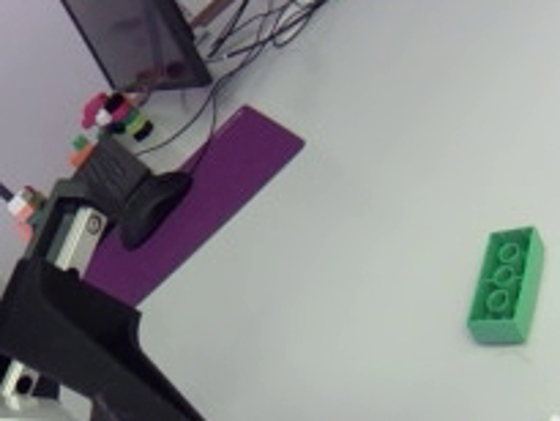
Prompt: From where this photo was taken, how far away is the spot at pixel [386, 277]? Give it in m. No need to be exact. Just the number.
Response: 0.43

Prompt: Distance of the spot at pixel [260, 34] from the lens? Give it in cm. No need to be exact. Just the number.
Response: 110

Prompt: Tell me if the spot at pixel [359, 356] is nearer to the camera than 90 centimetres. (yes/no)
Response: yes

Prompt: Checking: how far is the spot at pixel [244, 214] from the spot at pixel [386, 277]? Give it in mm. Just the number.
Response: 251

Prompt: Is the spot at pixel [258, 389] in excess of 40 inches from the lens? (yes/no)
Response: no

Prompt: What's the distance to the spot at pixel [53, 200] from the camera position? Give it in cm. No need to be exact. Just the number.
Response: 20

